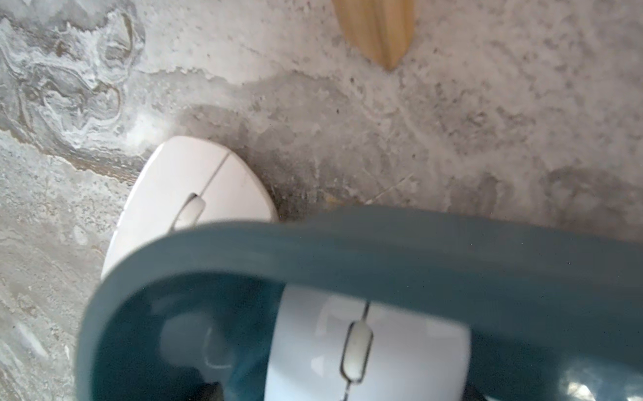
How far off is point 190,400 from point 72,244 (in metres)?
0.139

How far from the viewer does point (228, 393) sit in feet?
0.290

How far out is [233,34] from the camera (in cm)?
10.7

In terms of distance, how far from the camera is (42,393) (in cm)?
23.5

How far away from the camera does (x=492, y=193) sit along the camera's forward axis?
83 mm

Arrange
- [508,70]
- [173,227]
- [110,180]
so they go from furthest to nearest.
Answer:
[110,180] → [173,227] → [508,70]

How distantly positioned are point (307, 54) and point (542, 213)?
7.5 centimetres

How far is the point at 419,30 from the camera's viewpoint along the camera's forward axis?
0.083 meters

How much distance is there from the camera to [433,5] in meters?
0.081

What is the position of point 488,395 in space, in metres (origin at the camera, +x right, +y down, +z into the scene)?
(0.049, 0.053, 0.091)

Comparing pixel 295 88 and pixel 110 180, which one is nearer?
pixel 295 88

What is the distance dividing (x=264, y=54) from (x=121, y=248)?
0.076 m

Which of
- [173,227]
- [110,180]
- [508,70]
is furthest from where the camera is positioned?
[110,180]

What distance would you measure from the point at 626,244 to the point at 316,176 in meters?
0.080

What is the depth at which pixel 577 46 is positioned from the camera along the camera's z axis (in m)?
0.070

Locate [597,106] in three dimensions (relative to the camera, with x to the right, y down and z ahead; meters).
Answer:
(0.062, -0.020, 0.070)

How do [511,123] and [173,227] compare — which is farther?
[173,227]

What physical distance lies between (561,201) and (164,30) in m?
0.132

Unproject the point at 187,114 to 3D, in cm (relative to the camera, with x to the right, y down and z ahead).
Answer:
(-4.8, -2.9, 12.2)

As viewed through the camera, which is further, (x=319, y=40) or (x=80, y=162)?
(x=80, y=162)

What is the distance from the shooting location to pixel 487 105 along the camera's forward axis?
0.080 metres

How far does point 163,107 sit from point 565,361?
14.9 cm

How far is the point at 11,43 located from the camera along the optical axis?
15.9 centimetres
